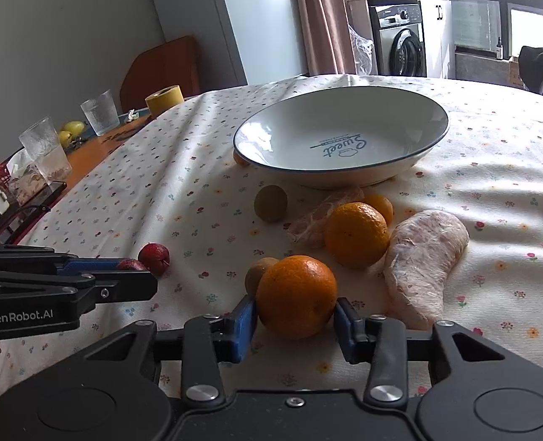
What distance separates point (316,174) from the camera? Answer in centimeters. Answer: 21.6 cm
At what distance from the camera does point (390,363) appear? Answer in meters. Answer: 0.066 m
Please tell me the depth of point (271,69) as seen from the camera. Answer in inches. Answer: 44.4 in
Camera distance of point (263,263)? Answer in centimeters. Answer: 18.5 cm
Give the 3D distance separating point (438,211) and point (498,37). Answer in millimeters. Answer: 2859 mm
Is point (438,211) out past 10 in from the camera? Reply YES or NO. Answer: NO
